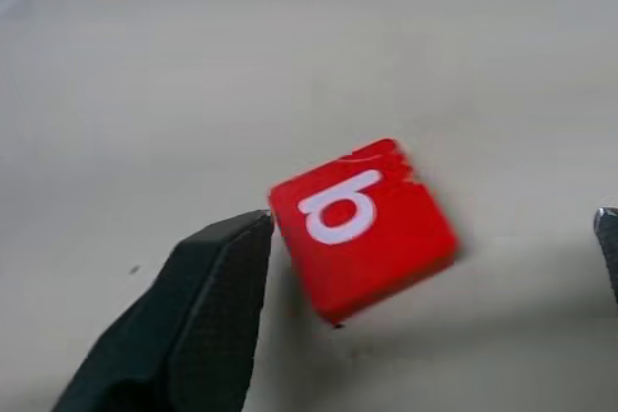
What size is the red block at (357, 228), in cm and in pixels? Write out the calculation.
True size: about 3.2 cm
Opposite edges: (293, 260), (429, 193)
Size in the image = sqrt((429 - 293)^2 + (260 - 193)^2) = 152 px
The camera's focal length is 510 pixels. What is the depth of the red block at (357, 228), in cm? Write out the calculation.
Distance from the camera = focal length * true size / size in the image = 510 * 3.2 / 152 = 10.7 cm
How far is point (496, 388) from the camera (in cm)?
9.3
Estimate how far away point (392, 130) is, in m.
0.128
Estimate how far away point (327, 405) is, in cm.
9.5
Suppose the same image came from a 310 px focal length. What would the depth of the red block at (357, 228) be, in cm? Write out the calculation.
Distance from the camera = focal length * true size / size in the image = 310 * 3.2 / 152 = 6.5 cm
